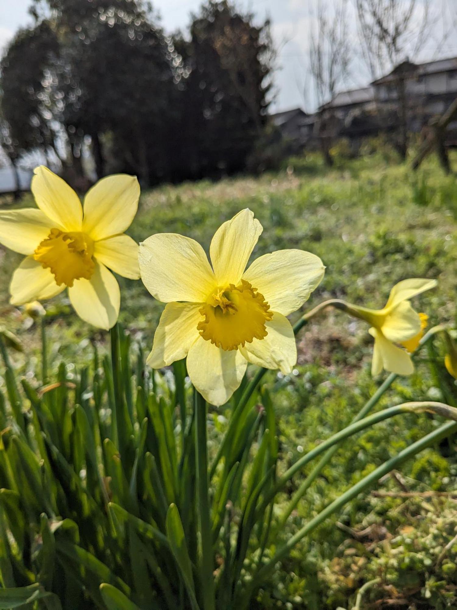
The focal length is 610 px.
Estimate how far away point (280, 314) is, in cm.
26.6
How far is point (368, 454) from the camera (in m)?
0.54
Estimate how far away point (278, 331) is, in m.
0.27
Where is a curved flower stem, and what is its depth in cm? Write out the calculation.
Location: (357, 418)
Opposite edges: (278, 526), (433, 327)
Size in the image = √((433 − 278)² + (526 − 327)²) = 252 px
Actual size ≈ 14.6 cm
Distance from the camera = focal length × actual size ÷ size in the image = 610 × 14.6 ÷ 252 = 35.3 cm
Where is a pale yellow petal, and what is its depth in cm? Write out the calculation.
Location: (285, 278)
Opposite edges: (243, 278), (323, 272)
Size in the image = √((323 − 243)² + (278 − 272)²) = 80 px
Actual size ≈ 3.5 cm
Distance from the camera = focal length × actual size ÷ size in the image = 610 × 3.5 ÷ 80 = 26.7 cm
